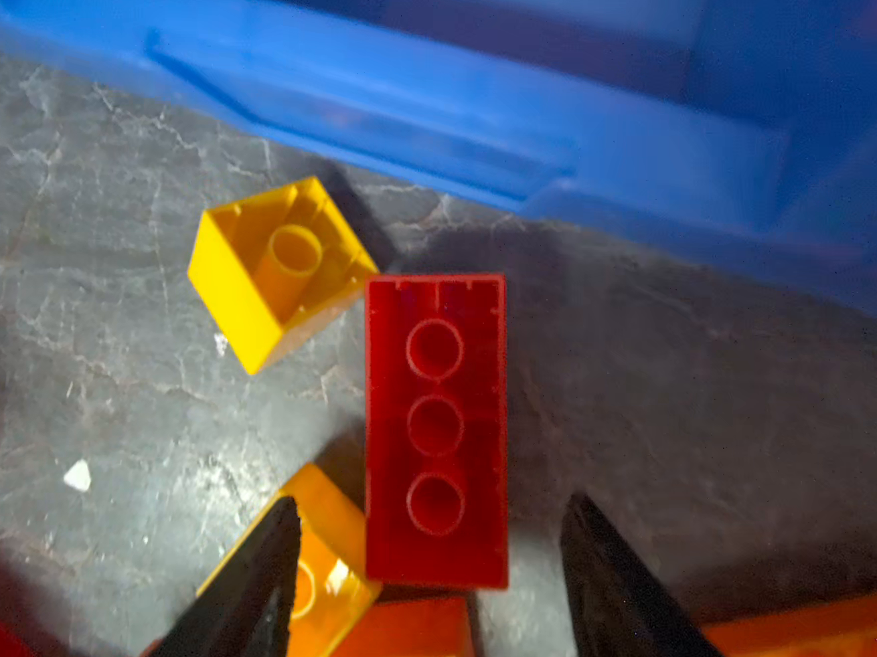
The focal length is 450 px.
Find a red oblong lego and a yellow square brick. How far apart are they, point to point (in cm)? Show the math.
Red oblong lego: at (435, 318), depth: about 10.4 cm
Yellow square brick: at (279, 270), depth: about 10.5 cm
Offset in the image plane: about 3.8 cm
Depth offset = 10.5 - 10.4 = 0.1 cm
Total distance = sqrt(offset in the image plane^2 + depth offset^2) = sqrt(3.8^2 + 0.1^2) = 3.8 cm
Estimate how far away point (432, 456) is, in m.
0.102
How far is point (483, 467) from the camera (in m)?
0.101
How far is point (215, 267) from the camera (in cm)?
10.7
